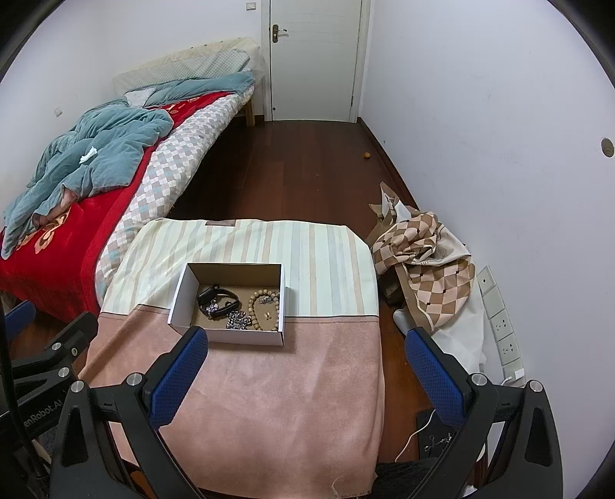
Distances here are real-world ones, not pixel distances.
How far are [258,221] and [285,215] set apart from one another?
701 millimetres

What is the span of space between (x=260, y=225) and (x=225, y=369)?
319mm

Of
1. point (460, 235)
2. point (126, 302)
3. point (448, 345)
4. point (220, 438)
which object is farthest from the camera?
point (460, 235)

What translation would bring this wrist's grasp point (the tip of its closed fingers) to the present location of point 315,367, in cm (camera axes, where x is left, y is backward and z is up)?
(-1.4, -22.3, -13.5)

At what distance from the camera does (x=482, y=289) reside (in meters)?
0.674

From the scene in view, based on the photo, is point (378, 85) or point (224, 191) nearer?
point (224, 191)

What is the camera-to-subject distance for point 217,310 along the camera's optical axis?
0.383 metres

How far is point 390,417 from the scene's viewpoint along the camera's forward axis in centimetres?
64.4

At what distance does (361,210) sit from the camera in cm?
126.7

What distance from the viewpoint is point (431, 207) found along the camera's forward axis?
1.041 metres

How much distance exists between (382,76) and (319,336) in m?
1.877

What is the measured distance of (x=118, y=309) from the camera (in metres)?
0.380

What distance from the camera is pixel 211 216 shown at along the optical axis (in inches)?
47.18

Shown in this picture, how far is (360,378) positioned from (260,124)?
230.2 cm

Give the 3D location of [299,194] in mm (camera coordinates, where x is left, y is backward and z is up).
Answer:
(40, -1328, 379)

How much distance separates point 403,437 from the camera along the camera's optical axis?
592mm

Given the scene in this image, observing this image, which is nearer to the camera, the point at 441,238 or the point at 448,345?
the point at 448,345

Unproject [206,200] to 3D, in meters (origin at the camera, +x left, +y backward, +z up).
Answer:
(0.585, -1.277, 0.351)

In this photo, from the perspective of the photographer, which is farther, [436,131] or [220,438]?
[436,131]

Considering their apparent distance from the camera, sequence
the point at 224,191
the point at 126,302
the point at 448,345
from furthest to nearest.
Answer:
the point at 224,191
the point at 448,345
the point at 126,302

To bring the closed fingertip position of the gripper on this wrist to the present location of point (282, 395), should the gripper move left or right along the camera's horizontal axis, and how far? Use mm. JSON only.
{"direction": "left", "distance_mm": 37}

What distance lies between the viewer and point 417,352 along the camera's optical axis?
0.311ft

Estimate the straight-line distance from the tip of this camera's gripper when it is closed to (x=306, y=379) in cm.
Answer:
25.9

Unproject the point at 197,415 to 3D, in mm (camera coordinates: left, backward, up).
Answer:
(173, -288, -247)

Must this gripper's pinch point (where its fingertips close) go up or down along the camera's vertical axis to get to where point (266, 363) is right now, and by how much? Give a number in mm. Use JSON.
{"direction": "down", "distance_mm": 129}

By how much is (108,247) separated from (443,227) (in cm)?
113.1

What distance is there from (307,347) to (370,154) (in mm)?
1703
